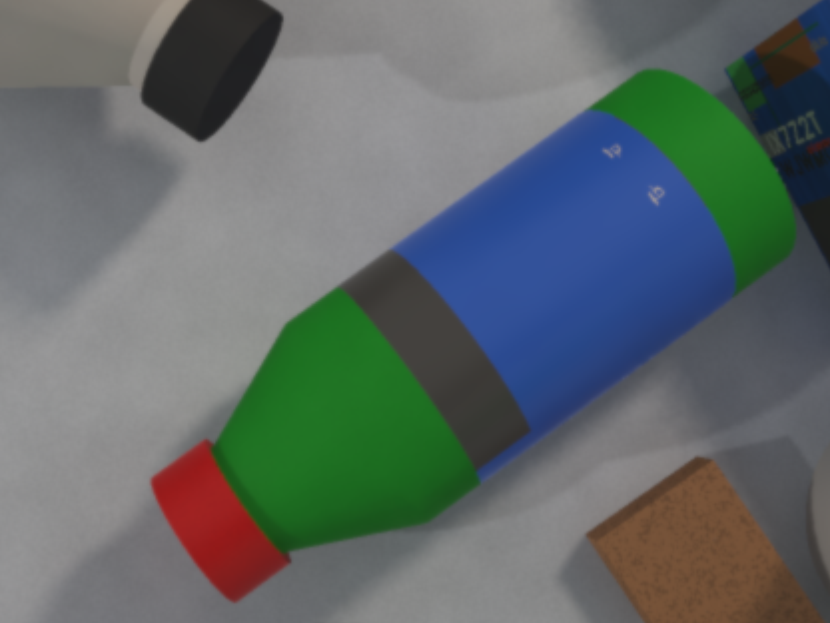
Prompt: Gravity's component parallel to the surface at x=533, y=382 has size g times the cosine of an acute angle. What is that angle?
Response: 61°.

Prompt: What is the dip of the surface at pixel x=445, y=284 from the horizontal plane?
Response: 30°.

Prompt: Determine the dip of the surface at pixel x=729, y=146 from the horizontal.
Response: 5°.

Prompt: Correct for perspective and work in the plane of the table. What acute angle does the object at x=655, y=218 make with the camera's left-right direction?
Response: 36°.

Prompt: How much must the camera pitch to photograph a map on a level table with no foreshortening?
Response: 7°.

